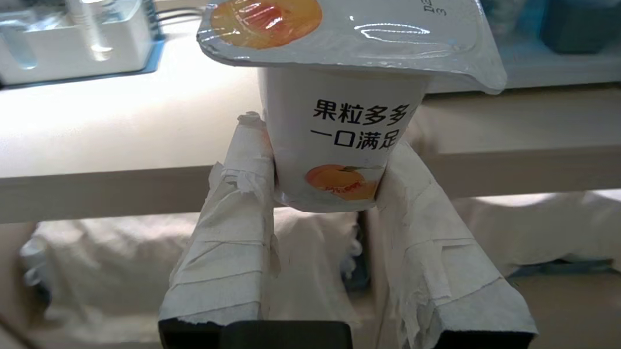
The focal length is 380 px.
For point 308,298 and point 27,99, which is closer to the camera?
point 27,99

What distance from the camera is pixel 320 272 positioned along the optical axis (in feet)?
2.724

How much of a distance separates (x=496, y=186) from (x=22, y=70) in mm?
858

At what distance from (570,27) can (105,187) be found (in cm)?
72.8

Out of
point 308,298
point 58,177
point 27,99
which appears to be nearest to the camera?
point 58,177

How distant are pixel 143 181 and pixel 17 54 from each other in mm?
413

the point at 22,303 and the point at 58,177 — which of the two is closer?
the point at 58,177

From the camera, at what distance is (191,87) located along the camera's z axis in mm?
679

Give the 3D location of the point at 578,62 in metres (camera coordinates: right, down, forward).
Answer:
(0.415, -0.174, 0.604)

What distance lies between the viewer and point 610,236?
0.838m

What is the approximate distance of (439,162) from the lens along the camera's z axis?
534mm

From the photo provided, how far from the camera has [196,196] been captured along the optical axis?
0.547 metres

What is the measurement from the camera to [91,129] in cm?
58.7

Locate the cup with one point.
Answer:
(341, 126)

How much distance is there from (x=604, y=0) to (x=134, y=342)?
3.574ft

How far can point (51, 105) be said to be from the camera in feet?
2.114

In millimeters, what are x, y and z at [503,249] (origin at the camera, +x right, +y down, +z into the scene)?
(417, 162, 852)

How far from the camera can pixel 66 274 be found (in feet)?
2.730
